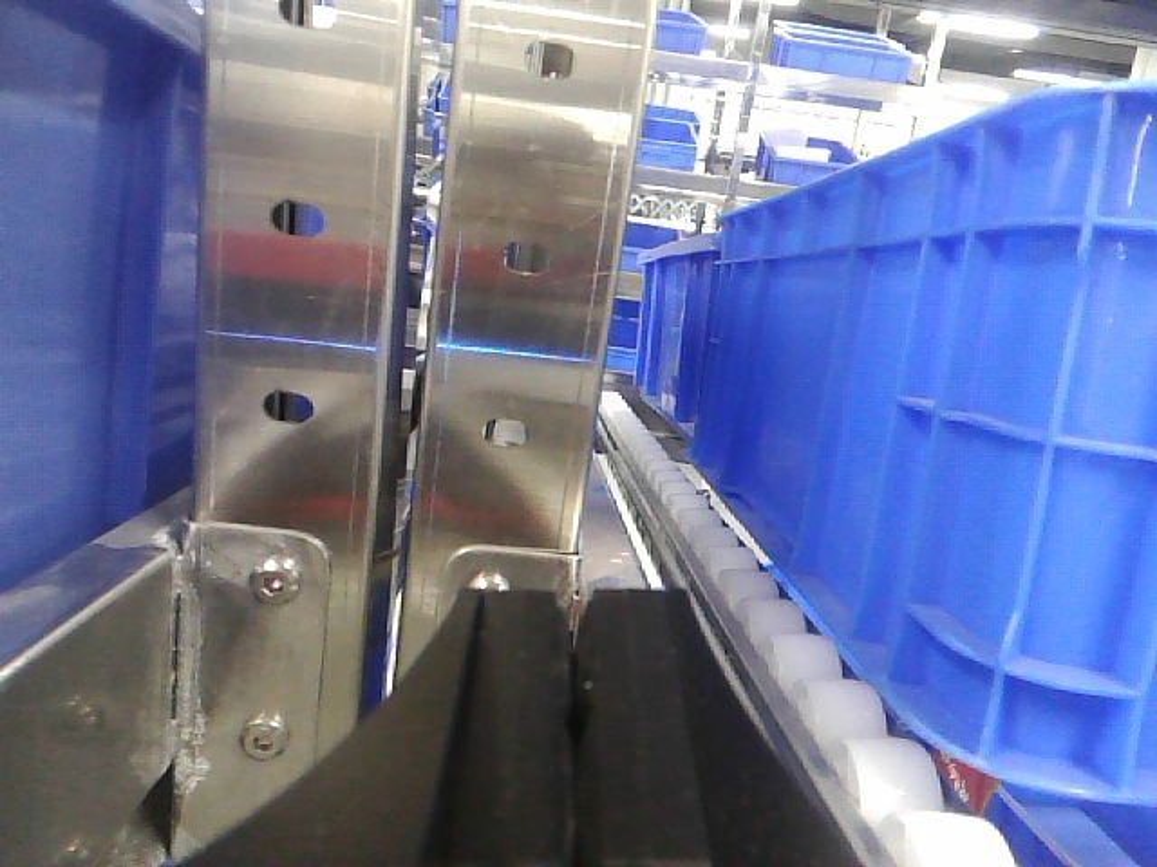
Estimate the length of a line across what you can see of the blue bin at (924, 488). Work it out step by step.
Physical size: about 15.6 cm
Endpoints: (924, 139), (924, 737)
Size in pixels = 737 - 139 = 598 px
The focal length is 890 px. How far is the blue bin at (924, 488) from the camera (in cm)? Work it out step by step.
Distance = focal length * physical size / size in pixels = 890 * 15.6 / 598 = 23.2 cm
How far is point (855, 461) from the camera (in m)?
0.284
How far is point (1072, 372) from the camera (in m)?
0.202
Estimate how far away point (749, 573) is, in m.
0.310
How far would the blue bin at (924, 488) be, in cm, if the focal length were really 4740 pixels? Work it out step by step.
Distance = focal length * physical size / size in pixels = 4740 * 15.6 / 598 = 123.7 cm
